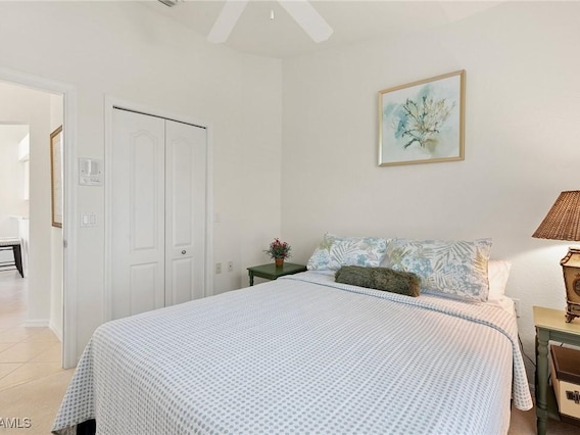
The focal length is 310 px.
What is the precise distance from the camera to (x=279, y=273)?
9.83 ft

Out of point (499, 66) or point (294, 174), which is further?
point (294, 174)

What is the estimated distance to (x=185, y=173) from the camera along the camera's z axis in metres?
3.03

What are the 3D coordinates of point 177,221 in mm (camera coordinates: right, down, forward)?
(-1077, 34, 2981)

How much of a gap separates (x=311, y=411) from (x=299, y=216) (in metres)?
2.76

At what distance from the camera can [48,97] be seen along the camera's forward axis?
3.21 metres

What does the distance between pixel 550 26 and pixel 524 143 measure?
79 centimetres

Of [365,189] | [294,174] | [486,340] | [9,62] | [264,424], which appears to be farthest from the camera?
[294,174]

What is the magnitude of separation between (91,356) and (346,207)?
240 cm

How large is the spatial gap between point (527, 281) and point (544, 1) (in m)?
1.94

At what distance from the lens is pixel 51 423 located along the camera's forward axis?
1773 mm

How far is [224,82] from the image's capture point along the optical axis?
3.33 meters

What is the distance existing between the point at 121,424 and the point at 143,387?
0.27m

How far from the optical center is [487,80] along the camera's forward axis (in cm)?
240

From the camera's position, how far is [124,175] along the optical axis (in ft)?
8.50

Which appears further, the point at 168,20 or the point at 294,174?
the point at 294,174

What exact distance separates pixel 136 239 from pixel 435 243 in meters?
2.42

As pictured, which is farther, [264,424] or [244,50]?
[244,50]

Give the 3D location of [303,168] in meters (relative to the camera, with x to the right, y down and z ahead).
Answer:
(0.15, -0.55, 3.53)

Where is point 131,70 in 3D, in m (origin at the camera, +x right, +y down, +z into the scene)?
(-1.33, -1.23, 2.61)

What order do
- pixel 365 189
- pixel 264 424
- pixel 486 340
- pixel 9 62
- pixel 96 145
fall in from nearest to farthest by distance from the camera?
1. pixel 264 424
2. pixel 486 340
3. pixel 9 62
4. pixel 96 145
5. pixel 365 189

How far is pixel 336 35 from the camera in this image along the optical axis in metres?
2.97

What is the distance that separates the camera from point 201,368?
43.9 inches
